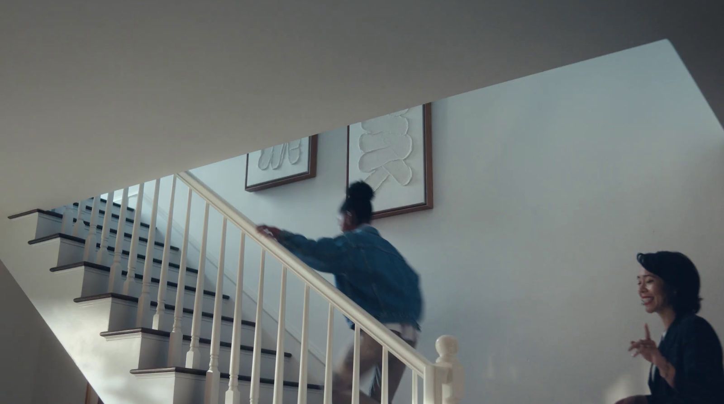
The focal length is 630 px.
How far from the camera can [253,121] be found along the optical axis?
2.51 m

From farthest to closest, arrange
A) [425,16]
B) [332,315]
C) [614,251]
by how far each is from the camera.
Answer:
[614,251] → [332,315] → [425,16]

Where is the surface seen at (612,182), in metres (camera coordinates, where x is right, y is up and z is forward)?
(1.18, 0.09, 2.96)

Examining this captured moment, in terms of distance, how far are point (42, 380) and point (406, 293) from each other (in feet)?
8.83

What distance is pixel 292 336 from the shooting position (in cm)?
400

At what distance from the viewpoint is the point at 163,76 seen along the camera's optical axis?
7.06 feet

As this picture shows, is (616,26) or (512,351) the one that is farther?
(512,351)

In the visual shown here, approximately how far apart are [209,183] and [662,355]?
11.0ft

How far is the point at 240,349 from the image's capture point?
10.7 ft

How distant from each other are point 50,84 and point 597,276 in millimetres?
2410

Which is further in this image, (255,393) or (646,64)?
(646,64)

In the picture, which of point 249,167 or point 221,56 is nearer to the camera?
point 221,56

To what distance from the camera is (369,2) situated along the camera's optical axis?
174 centimetres

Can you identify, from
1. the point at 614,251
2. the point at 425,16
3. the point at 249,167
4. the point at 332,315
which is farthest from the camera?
the point at 249,167

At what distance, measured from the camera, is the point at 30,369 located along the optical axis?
4.28 metres

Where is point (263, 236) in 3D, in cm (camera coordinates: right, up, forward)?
(-42, -15, 265)

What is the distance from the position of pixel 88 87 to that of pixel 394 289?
6.10ft

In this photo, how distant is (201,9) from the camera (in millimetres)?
1772

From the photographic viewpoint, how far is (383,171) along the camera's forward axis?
372 cm

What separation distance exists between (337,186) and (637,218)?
1.80m

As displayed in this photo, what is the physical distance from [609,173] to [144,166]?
2.19 metres

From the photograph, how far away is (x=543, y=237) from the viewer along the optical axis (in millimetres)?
3094

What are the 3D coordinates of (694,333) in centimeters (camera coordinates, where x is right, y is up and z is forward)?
(136, -54, 257)
